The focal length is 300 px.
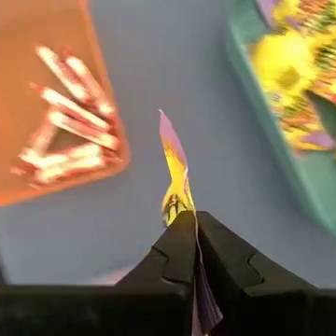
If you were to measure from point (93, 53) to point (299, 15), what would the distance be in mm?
200

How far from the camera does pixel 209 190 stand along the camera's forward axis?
300 mm

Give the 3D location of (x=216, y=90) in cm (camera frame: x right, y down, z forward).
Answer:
(4.8, -7.7, 30.0)

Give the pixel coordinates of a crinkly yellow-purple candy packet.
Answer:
[175, 177]

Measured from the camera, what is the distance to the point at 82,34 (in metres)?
0.299

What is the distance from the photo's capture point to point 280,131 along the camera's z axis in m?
0.259

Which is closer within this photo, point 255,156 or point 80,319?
point 80,319

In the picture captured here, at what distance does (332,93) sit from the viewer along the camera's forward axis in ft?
0.874

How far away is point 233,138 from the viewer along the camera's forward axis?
300mm

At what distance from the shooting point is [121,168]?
29.8cm

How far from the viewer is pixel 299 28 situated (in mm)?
276

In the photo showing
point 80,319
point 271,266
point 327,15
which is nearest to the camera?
point 80,319

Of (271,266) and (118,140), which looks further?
(118,140)

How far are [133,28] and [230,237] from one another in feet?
0.900

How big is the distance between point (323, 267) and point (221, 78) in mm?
214

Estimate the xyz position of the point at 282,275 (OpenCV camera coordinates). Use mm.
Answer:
(24, 22, 63)

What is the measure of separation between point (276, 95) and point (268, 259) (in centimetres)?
22.8

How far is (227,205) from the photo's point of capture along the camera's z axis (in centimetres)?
30.0
